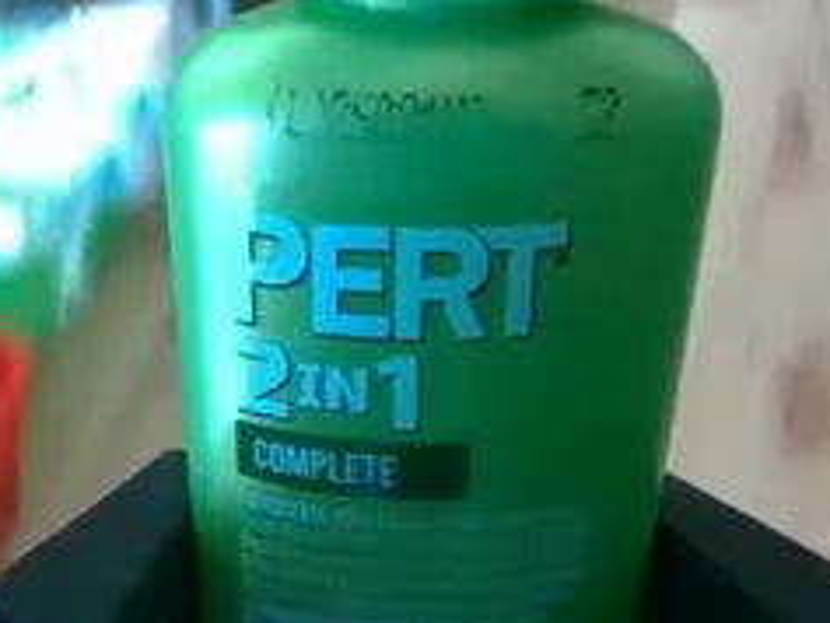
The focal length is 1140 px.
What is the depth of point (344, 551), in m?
0.081
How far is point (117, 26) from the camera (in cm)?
34.0
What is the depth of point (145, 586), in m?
0.080
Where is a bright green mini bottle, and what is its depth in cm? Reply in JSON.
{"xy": [443, 358], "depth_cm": 7.6}
